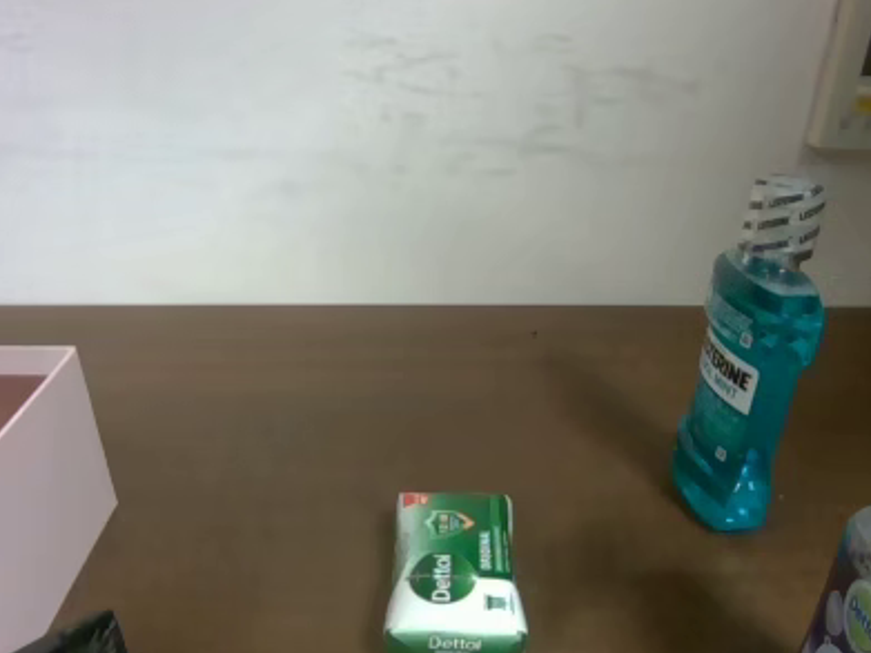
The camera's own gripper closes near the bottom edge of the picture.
The teal mouthwash bottle is located 277mm from the end effector's fingertips.
The green soap packet lies roughly 200mm from the fingertips.
